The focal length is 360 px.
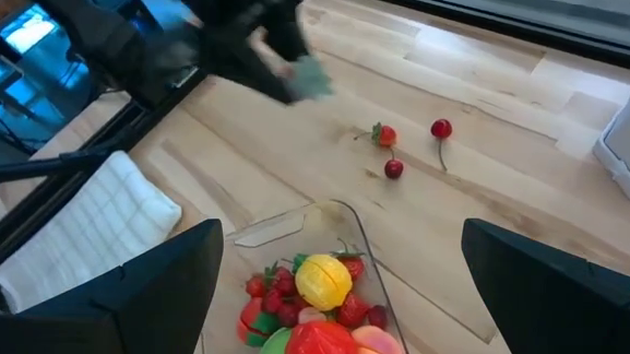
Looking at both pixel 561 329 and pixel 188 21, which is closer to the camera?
pixel 561 329

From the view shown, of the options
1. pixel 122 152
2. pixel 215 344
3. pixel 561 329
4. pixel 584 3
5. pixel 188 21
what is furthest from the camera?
pixel 584 3

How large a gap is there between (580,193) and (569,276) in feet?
1.203

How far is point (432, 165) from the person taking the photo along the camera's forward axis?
423 mm

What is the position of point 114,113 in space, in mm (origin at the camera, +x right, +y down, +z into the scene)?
(-369, -118, 653)

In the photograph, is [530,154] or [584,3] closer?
[530,154]

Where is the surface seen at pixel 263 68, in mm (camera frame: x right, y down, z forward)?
(-42, -89, 290)

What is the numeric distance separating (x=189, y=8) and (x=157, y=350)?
0.278 meters

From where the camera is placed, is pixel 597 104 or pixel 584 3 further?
pixel 584 3

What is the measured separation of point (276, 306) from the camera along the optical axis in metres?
0.351

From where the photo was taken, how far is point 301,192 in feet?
1.503

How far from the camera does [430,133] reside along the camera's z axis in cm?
44.5

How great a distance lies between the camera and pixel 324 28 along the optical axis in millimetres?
603

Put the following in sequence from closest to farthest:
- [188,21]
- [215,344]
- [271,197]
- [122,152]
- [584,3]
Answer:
[188,21]
[215,344]
[271,197]
[122,152]
[584,3]

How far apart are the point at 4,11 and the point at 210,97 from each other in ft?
3.378

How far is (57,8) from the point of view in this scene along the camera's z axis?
444 mm

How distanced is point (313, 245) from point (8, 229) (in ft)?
1.651

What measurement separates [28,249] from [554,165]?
2.265 ft

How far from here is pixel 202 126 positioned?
57.4cm

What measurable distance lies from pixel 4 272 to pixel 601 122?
0.782 m

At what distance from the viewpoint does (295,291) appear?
0.355 meters

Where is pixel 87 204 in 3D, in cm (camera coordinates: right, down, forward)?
(-32.5, 4.0, 51.0)

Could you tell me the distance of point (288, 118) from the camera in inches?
20.75
